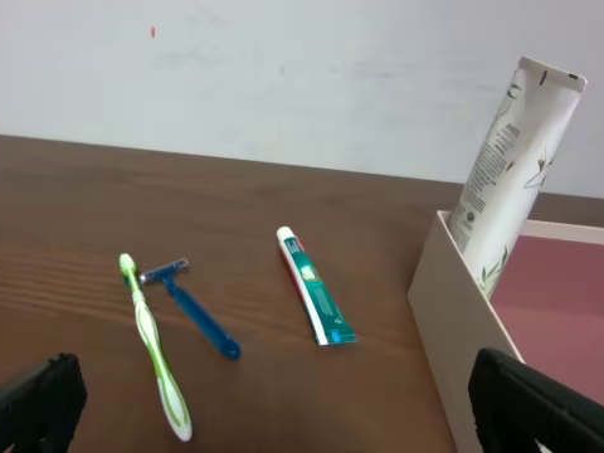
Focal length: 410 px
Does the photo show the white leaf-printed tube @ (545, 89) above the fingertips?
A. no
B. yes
B. yes
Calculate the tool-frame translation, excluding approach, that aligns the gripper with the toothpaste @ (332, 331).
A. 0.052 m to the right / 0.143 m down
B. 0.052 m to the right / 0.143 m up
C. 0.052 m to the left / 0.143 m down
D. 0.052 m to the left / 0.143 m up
A. 0.052 m to the right / 0.143 m down
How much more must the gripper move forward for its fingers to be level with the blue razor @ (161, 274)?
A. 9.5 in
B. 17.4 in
A. 9.5 in
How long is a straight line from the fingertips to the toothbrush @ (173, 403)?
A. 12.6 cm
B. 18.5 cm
B. 18.5 cm
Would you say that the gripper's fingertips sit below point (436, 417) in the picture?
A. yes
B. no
B. no
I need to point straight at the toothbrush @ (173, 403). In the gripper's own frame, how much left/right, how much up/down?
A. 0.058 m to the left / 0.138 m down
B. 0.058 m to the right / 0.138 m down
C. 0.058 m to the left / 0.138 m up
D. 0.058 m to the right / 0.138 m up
A. 0.058 m to the left / 0.138 m down
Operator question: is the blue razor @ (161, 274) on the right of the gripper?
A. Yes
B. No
B. No
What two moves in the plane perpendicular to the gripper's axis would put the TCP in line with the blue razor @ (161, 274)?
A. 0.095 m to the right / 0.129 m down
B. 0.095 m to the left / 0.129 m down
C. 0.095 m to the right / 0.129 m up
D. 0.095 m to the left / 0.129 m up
B. 0.095 m to the left / 0.129 m down
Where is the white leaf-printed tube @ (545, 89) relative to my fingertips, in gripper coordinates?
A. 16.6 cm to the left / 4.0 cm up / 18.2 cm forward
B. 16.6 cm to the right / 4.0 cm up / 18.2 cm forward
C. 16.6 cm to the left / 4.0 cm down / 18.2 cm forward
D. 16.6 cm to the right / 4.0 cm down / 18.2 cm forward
B. 16.6 cm to the right / 4.0 cm up / 18.2 cm forward
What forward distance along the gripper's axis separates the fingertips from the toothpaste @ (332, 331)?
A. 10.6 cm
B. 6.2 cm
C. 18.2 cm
C. 18.2 cm
